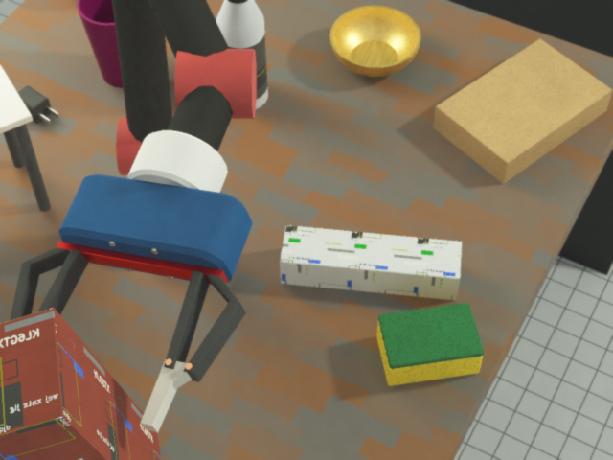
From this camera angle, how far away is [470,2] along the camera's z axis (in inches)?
69.35

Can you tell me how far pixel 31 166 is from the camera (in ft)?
3.696

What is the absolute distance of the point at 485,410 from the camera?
6.246 feet

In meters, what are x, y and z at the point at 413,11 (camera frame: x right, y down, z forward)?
(0.132, -0.269, 1.372)

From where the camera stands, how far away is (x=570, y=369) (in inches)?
76.83

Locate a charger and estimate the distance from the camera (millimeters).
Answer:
(36, 104), 1244 millimeters

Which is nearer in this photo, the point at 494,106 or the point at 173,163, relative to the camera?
the point at 173,163

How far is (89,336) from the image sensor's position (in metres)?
1.089

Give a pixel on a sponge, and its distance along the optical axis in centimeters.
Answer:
[429, 344], 103.5 centimeters

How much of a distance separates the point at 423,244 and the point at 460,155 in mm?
165

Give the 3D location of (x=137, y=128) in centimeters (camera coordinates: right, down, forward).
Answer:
(-15.4, -9.2, 101.5)

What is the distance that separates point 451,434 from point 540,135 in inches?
14.14

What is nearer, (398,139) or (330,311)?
(330,311)

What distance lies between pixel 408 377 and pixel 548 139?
0.332 m

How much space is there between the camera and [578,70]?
125.7 cm

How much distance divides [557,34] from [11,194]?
36.12 inches

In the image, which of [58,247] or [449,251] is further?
[449,251]

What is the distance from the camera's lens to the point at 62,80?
130.5 cm

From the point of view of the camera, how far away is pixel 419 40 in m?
1.286
